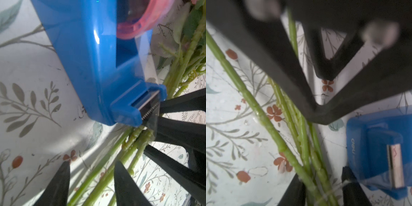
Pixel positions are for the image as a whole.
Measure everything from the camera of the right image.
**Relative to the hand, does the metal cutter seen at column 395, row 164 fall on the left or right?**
right

